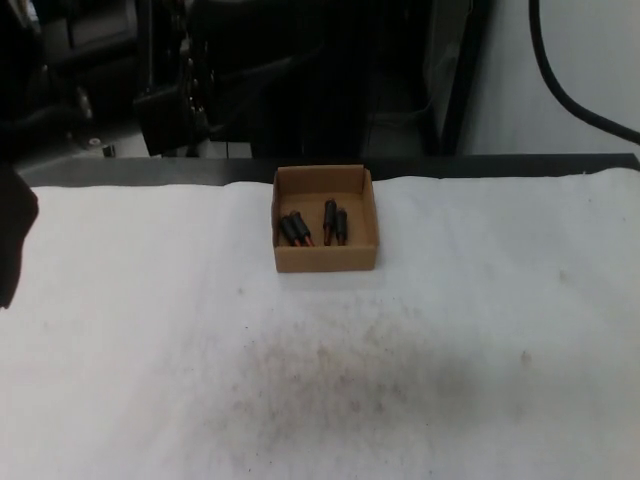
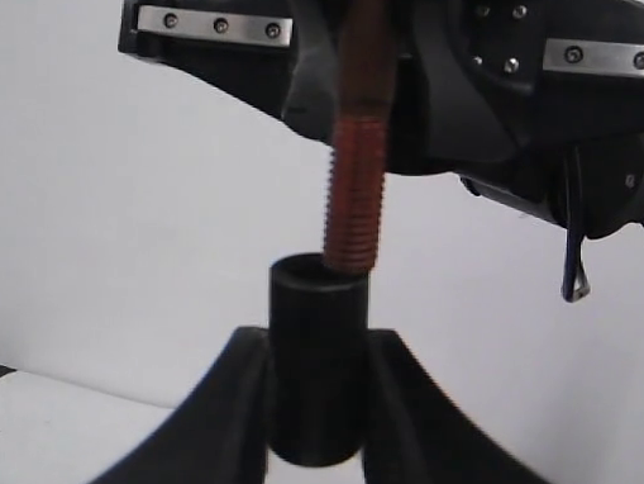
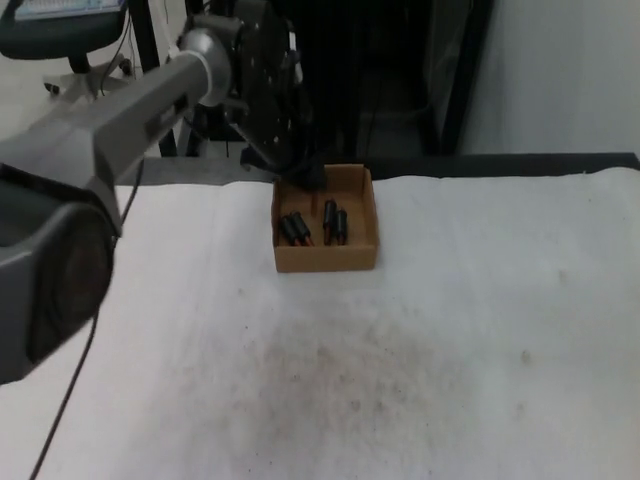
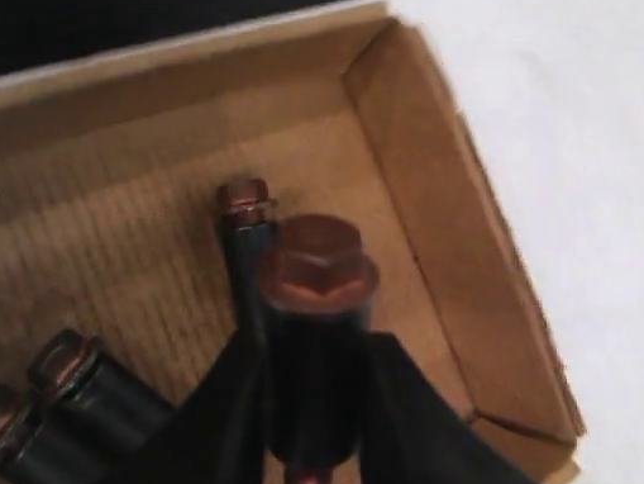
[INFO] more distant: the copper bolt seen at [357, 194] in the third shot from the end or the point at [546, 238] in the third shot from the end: The point at [546, 238] in the third shot from the end
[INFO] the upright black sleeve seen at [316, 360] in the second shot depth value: 100 millimeters
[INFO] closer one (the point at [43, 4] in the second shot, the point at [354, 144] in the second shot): The point at [354, 144] in the second shot
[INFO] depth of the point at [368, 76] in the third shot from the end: 99 millimeters
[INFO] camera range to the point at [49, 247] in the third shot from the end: 687 millimeters
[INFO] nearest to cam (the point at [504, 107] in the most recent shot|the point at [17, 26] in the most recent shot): The point at [17, 26] in the most recent shot
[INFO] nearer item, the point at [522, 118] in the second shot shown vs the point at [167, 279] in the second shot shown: The point at [522, 118] in the second shot shown
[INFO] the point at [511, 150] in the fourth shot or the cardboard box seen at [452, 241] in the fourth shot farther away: The point at [511, 150] in the fourth shot
